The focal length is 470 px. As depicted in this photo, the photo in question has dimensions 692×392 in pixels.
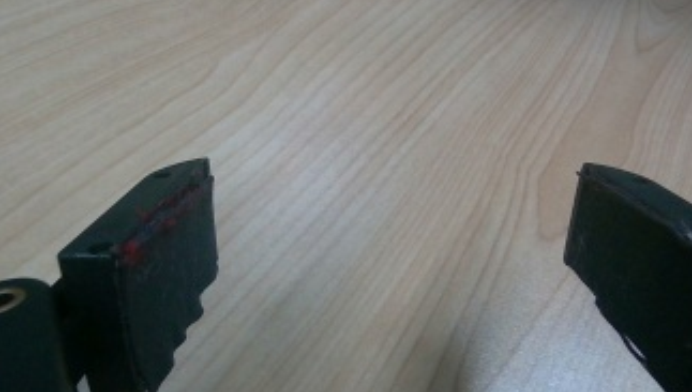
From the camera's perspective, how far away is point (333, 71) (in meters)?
0.179

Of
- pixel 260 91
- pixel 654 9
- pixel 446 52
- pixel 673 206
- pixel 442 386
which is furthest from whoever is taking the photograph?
pixel 654 9

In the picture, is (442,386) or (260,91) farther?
(260,91)

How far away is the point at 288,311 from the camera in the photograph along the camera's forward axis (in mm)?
122

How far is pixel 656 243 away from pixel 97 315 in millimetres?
86

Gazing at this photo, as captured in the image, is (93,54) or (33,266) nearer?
(33,266)

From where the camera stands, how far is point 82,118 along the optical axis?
0.153 metres

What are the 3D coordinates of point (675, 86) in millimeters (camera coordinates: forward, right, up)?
(198, 143, 48)

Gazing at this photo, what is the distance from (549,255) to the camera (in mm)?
140

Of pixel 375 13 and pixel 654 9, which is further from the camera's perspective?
pixel 654 9

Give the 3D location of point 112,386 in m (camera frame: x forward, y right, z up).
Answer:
(0.066, -0.032, -0.026)

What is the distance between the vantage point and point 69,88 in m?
0.160

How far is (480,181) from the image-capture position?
0.155m

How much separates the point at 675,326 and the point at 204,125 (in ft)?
0.451

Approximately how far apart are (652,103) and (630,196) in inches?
5.34

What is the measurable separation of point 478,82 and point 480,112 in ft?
0.059

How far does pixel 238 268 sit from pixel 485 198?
8.0 centimetres

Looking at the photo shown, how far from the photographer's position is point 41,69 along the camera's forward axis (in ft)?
0.538

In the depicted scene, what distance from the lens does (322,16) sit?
201 mm

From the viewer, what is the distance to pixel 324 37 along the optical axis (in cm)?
19.2

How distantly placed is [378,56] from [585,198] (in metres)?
0.116

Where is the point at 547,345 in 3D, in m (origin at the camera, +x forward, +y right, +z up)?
(0.124, 0.053, -0.039)

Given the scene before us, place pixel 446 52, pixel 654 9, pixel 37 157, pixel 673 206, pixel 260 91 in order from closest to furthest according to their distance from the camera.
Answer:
pixel 673 206
pixel 37 157
pixel 260 91
pixel 446 52
pixel 654 9
